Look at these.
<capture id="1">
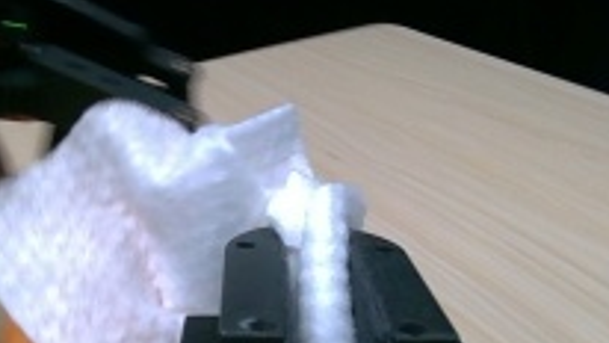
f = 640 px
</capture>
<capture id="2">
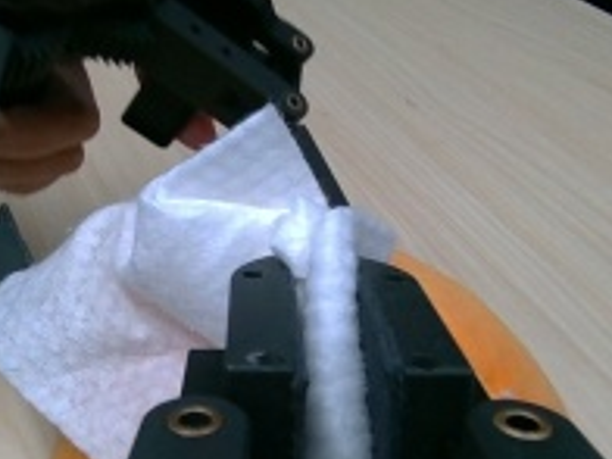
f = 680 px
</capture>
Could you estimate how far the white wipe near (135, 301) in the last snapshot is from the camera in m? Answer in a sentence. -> I'd estimate 0.109 meters.
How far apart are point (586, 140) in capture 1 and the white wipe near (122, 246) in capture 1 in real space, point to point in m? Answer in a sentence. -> It's about 0.449 meters.
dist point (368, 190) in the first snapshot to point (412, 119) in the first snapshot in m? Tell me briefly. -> Just about 0.123 meters.
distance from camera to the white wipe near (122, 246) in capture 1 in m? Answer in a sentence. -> It's 0.109 meters away.
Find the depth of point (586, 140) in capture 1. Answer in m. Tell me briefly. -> 0.491 meters or so.
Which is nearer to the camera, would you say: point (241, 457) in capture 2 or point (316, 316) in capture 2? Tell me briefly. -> Point (241, 457) in capture 2.
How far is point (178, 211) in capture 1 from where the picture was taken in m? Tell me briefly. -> Around 0.106 meters.
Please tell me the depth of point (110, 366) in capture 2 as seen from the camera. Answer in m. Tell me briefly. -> Depth: 0.107 meters.
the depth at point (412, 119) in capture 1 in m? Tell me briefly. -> Approximately 0.517 meters.
